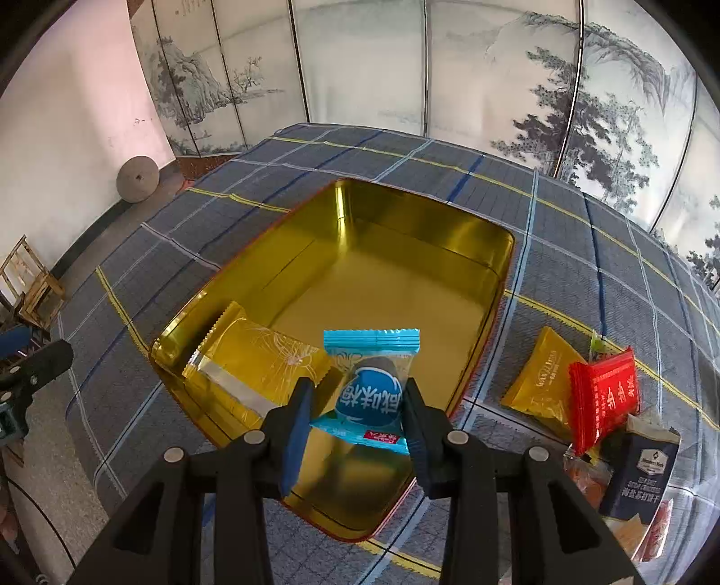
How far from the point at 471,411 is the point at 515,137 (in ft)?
3.023

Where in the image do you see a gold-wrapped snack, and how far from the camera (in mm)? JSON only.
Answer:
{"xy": [266, 365], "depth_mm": 170}

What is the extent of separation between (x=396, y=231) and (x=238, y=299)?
161mm

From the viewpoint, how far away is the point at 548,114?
523 mm

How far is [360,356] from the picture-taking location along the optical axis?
121 millimetres

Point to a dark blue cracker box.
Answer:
[639, 473]

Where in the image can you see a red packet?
(603,396)

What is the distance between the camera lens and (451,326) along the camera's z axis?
20.2 centimetres

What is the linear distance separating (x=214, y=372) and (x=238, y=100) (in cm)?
147.8

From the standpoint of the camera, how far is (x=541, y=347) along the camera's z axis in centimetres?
17.0

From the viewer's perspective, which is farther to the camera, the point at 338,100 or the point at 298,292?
the point at 338,100

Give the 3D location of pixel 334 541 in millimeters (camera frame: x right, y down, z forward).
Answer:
(-12, 134, 119)

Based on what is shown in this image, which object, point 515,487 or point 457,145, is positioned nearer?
point 515,487

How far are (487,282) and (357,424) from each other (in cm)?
18.0

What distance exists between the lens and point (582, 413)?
12.4 cm

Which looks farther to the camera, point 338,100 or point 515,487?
point 338,100

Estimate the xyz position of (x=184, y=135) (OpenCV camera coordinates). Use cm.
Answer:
(-117.2, -121.0, 135.1)

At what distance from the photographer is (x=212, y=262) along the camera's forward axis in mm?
267

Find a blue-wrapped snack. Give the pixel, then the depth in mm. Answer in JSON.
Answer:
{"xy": [369, 392], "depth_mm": 102}

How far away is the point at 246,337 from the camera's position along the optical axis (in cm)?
18.2

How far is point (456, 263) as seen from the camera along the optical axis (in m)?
0.238

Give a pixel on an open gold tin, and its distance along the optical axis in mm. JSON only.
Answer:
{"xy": [473, 315], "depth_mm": 205}
